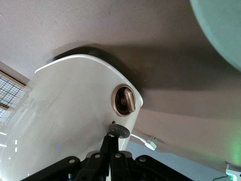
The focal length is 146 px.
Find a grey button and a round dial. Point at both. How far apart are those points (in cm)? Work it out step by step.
Grey button: pixel (119, 130), depth ≈ 14.2 cm
Round dial: pixel (124, 99), depth ≈ 17.9 cm
Gap in the image plane ≈ 2.8 cm
Depth gap = 17.9 - 14.2 = 3.7 cm
Straight-line distance = √(gap in the image plane² + depth gap²) = √(2.8² + 3.7²) = 4.6 cm
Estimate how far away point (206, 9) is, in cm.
7.6
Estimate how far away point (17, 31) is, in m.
0.24
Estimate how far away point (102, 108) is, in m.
0.16
